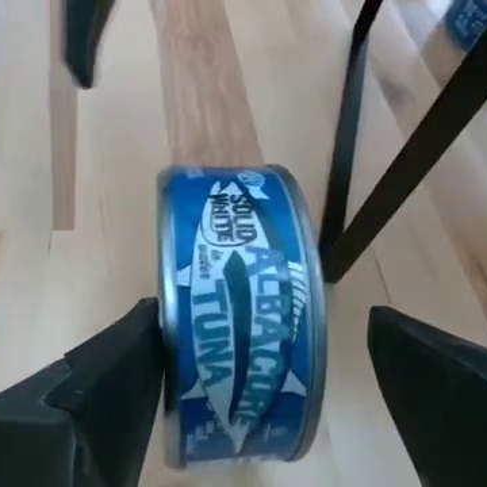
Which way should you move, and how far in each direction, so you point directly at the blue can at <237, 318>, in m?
Left by 0.009 m, up by 0.011 m.

